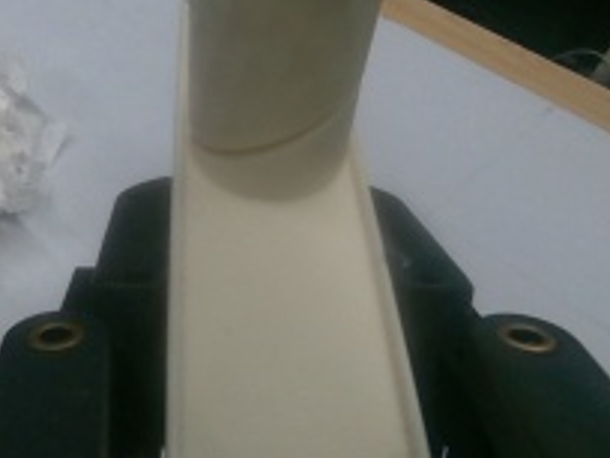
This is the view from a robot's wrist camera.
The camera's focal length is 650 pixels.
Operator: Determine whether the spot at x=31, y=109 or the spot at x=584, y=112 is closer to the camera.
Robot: spot at x=31, y=109
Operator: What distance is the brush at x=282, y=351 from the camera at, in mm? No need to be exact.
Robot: 77
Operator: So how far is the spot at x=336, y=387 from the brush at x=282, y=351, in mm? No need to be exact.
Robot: 7
